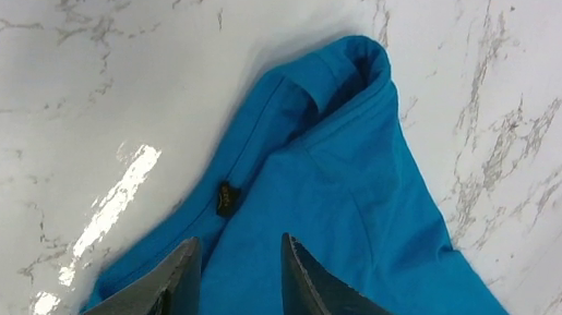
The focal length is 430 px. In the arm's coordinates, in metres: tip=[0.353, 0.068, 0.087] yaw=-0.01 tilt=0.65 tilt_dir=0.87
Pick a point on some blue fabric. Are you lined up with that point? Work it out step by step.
Blue fabric: at (313, 148)
Spot straight below the gripper: (171, 178)
Gap right in the picture ≈ 0.069 m
Gap up in the picture ≈ 0.012 m
Picture right, in the arm's axes = (cos(yaw), sin(yaw)) = (cos(-0.01), sin(-0.01)) = (1.000, -0.010)
Picture up, in the arm's axes = (-sin(yaw), cos(yaw)) = (0.010, 1.000)
Move = gap right × picture right + gap up × picture up = 0.069 × (1.000, -0.010) + 0.012 × (0.010, 1.000) = (0.069, 0.011) m
New position = tip + move = (0.353, 0.068) + (0.069, 0.011) = (0.422, 0.079) m
Length of the move = √(0.069² + 0.011²) = 0.070 m
Lined up (within 0.02 m)? 0.070 ≥ 0.02, so no
